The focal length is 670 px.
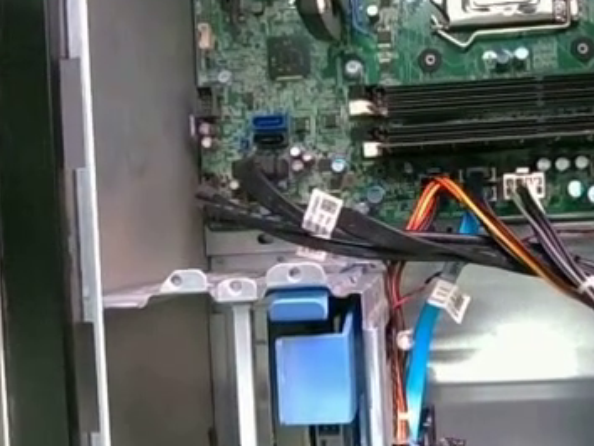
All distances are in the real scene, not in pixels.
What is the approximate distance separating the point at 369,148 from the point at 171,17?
114 millimetres

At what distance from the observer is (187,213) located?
1.090ft

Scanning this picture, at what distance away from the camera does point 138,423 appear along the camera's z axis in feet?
0.882

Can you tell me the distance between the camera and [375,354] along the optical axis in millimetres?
206

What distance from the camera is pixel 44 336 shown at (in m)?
0.195

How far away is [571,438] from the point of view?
330 millimetres

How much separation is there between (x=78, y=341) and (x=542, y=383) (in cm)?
23.9

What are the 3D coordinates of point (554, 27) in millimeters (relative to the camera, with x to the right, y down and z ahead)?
(126, -96, 312)

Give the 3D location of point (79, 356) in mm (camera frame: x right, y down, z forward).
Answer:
(-62, 38, 198)

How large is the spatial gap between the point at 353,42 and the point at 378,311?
0.156m

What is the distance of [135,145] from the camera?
0.275 m

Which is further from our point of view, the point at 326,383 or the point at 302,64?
the point at 302,64

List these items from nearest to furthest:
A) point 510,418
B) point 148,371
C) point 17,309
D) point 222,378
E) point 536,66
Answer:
point 17,309 < point 148,371 < point 536,66 < point 510,418 < point 222,378

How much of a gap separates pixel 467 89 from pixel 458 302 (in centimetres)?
10.5

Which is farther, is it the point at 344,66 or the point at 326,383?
the point at 344,66

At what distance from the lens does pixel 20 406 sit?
19.7cm

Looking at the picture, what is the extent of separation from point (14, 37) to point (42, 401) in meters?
0.103

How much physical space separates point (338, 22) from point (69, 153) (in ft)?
0.502

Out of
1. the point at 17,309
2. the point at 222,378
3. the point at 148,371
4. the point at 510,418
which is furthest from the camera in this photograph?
the point at 222,378

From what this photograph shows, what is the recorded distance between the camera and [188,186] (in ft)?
1.105

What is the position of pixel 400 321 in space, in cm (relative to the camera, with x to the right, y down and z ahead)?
(4.4, 4.1, 27.6)

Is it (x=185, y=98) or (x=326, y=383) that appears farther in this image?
(x=185, y=98)

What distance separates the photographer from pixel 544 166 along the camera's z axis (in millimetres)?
305
